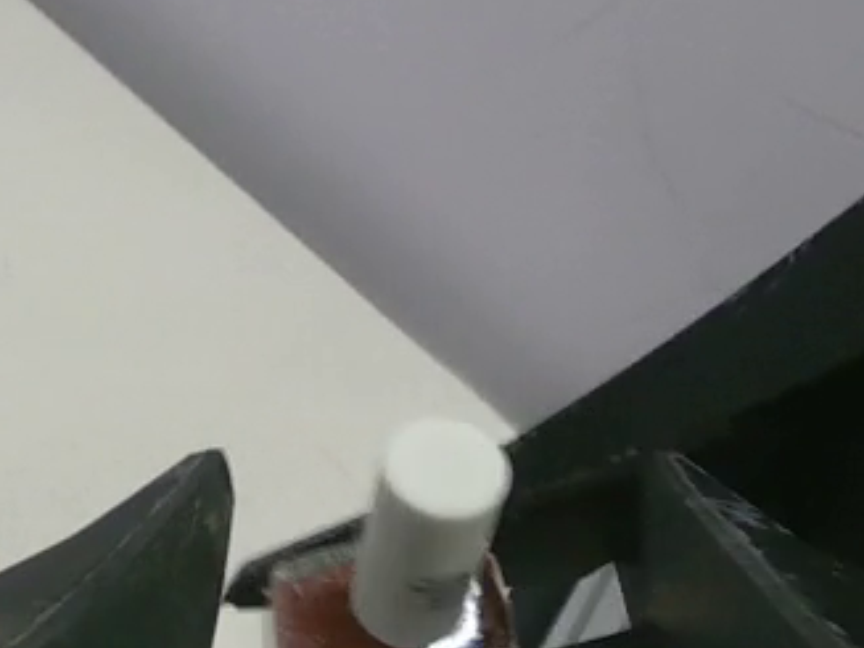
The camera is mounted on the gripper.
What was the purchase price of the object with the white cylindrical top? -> The photo cannot show that.
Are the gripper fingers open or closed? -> Open.
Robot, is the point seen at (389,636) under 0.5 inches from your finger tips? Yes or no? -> no
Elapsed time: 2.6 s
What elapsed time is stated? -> The stated elapsed time is 2.6 seconds.
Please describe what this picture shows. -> A white cylindrical object stands in front of a reddish item between two dark gripper fingers, with pale and grey surfaces and a black edge behind them.
